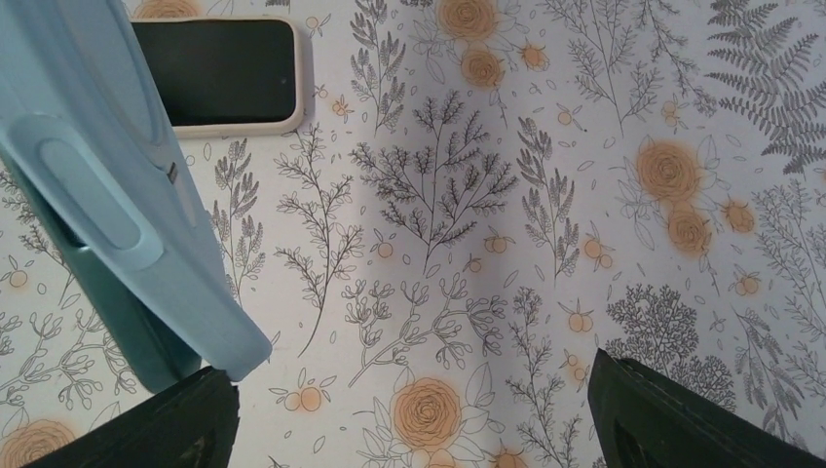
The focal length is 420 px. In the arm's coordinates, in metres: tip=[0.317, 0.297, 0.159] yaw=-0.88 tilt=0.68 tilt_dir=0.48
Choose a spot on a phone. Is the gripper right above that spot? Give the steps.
Phone: at (222, 60)
Going straight down, the gripper lands at: (385, 353)
Error right in the image ≈ -0.102 m
Error up in the image ≈ 0.174 m
Image right, in the arm's axes = (cos(yaw), sin(yaw)) = (cos(-0.88), sin(-0.88)) = (0.637, -0.771)
Image up, in the arm's axes = (-sin(yaw), cos(yaw)) = (0.771, 0.637)
Move = error right × image right + error up × image up = -0.102 × (0.637, -0.771) + 0.174 × (0.771, 0.637) = (0.069, 0.189) m
Goal = tip + move = (0.317, 0.297) + (0.069, 0.189) = (0.386, 0.486) m
Length of the move = √(0.069² + 0.189²) = 0.201 m
Lined up (within 0.02 m)? 0.201 ≥ 0.02, so no
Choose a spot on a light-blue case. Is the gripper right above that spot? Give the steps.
Light-blue case: at (90, 151)
Going straight down, the gripper lands at: (385, 353)
Error right in the image ≈ -0.056 m
Error up in the image ≈ 0.040 m
Image right, in the arm's axes = (cos(yaw), sin(yaw)) = (cos(-0.88), sin(-0.88)) = (0.637, -0.771)
Image up, in the arm's axes = (-sin(yaw), cos(yaw)) = (0.771, 0.637)
Move = error right × image right + error up × image up = -0.056 × (0.637, -0.771) + 0.040 × (0.771, 0.637) = (-0.005, 0.069) m
Goal = tip + move = (0.317, 0.297) + (-0.005, 0.069) = (0.312, 0.366) m
Length of the move = √((-0.005)² + 0.069²) = 0.069 m
Lined up (within 0.02 m)? 0.069 ≥ 0.02, so no
